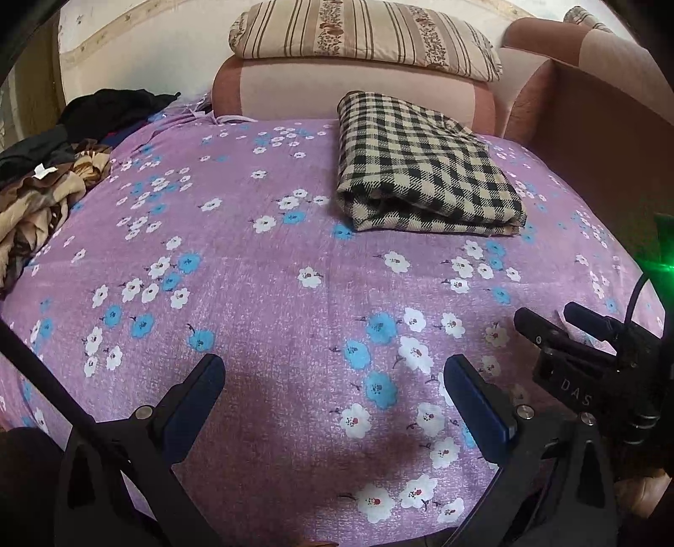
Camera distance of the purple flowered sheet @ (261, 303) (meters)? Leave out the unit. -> 0.186
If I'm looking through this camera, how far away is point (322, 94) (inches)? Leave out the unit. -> 20.5
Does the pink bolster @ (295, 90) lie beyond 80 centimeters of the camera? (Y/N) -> N
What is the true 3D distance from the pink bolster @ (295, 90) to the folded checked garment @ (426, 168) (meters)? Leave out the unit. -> 0.494
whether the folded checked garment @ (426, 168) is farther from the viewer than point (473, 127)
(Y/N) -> N
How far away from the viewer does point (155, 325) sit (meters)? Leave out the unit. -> 0.165
